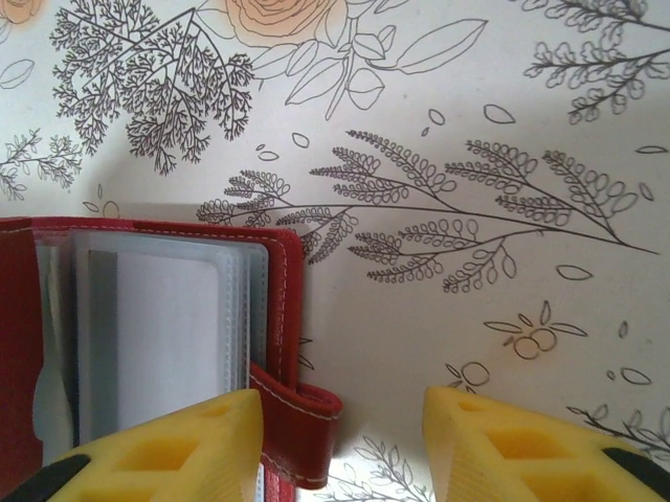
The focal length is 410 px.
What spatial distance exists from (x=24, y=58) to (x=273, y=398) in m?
0.149

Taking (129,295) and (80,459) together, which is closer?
(80,459)

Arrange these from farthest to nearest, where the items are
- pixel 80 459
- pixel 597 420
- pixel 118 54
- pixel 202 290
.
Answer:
pixel 118 54
pixel 202 290
pixel 597 420
pixel 80 459

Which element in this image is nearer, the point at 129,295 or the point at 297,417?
the point at 297,417

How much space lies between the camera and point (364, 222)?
10.1 cm

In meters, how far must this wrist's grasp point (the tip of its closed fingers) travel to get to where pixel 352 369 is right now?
0.013

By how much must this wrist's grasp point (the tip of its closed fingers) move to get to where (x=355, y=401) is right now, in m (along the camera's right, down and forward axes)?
(0.003, 0.003, 0.011)

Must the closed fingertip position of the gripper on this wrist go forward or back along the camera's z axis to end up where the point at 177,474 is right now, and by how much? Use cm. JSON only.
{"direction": "back", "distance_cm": 3.4}

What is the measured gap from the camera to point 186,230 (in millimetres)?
116

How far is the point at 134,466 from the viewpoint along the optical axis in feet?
0.216

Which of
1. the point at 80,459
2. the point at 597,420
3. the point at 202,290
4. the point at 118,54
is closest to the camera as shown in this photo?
the point at 80,459

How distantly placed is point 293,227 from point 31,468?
0.336 ft

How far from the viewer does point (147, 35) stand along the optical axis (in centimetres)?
12.3

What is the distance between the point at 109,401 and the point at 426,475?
0.096 m

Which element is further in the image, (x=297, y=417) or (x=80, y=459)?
(x=297, y=417)

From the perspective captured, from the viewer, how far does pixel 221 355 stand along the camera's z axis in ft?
0.340

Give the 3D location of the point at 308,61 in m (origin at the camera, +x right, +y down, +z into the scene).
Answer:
(-0.008, -0.048, 0.104)

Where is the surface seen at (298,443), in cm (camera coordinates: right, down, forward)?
(-0.9, 4.6, 9.7)

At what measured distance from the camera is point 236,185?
0.374 ft

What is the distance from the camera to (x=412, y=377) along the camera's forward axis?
0.099 meters

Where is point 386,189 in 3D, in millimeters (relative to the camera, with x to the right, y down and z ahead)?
(12, -15, 98)

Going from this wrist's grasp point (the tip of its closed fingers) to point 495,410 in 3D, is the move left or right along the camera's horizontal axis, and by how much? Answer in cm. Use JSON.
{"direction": "right", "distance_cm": 2.8}

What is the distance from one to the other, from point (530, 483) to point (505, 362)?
3.5 cm

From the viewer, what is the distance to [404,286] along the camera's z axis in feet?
0.321

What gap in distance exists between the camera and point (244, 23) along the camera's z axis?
0.110 metres

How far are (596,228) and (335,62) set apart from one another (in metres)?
0.070
